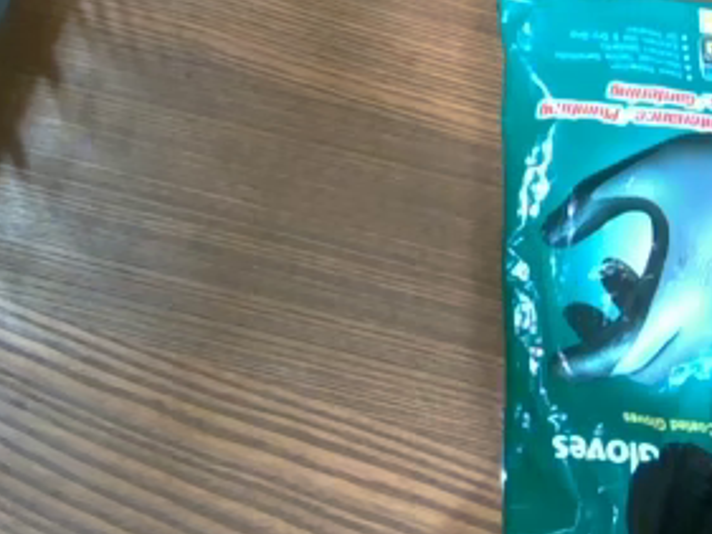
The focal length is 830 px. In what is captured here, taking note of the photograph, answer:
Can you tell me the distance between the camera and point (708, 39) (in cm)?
34.1

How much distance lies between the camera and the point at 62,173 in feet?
1.03

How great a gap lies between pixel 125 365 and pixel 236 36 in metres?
0.14

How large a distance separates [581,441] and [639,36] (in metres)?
0.16

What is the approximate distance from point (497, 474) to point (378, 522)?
46 millimetres

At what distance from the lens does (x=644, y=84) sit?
331mm

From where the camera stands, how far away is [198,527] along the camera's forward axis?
0.949 feet

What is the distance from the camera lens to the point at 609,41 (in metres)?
0.34

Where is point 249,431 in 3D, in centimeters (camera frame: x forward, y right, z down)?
(29.9, -3.9, 5.9)

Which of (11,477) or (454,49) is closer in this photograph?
(11,477)

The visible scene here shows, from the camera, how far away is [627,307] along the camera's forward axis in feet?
1.02

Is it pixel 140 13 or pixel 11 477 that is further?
pixel 140 13

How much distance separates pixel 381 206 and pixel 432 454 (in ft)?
0.31

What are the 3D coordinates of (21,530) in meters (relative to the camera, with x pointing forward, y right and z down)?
(0.281, -0.116, 0.091)

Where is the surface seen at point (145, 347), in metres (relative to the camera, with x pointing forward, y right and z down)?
(0.301, -0.078, 0.030)

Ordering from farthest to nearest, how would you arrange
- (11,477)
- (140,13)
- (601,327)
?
(140,13) → (601,327) → (11,477)

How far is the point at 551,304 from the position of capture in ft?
1.02

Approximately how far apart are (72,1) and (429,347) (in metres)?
0.21

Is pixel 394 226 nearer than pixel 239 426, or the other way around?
pixel 239 426

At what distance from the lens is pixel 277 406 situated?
303 mm

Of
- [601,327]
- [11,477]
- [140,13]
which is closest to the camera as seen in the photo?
[11,477]

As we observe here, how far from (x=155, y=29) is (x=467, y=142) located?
0.14m

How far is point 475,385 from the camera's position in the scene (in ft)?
1.03
